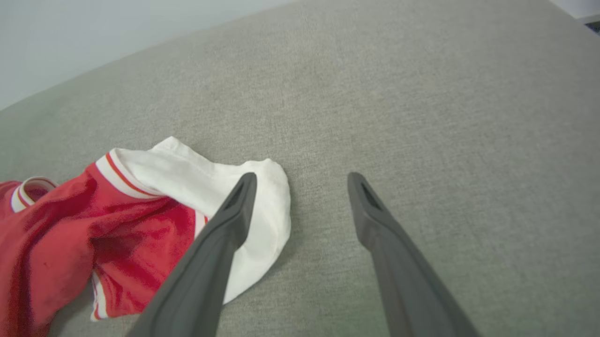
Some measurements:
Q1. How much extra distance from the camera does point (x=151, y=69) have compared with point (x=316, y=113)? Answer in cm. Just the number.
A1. 11.3

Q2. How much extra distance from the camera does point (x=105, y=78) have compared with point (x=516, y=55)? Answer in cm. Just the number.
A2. 15.0

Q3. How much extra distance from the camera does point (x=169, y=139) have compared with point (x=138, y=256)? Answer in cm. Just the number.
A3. 3.2

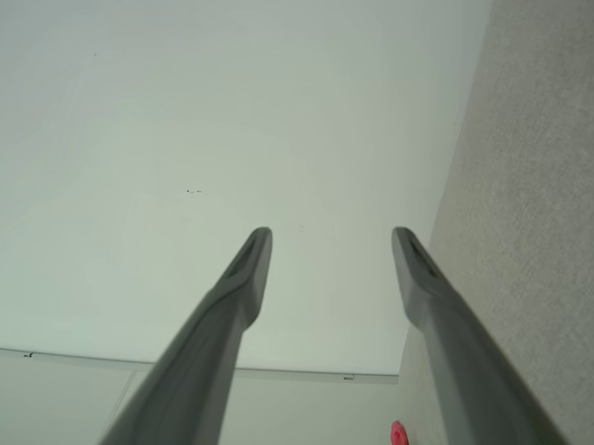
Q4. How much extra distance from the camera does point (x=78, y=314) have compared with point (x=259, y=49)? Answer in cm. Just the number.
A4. 54.5

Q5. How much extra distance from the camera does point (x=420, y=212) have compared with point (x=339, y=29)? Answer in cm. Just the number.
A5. 17.0

